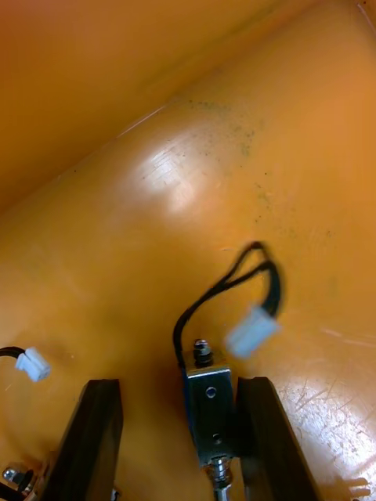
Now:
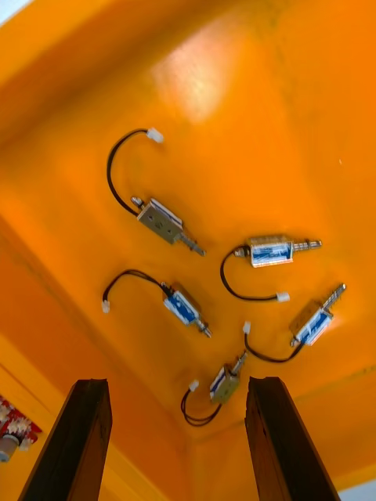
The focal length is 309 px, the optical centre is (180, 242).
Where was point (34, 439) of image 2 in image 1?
out of view
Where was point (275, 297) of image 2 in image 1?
out of view
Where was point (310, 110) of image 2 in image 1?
[326, 277]
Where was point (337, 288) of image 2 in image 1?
out of view
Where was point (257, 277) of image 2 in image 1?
out of view
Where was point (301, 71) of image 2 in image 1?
[302, 218]
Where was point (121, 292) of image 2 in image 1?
out of view
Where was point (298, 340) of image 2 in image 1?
out of view
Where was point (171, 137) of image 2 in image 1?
[83, 340]
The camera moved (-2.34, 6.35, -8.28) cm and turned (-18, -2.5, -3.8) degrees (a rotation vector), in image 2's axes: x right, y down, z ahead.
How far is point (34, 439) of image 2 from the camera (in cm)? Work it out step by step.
Match in image 1: out of view, so can't triangulate
Estimated depth ~ 27.5 cm
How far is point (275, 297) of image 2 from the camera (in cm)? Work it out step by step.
Match in image 1: out of view, so can't triangulate
Estimated depth ~ 23.6 cm
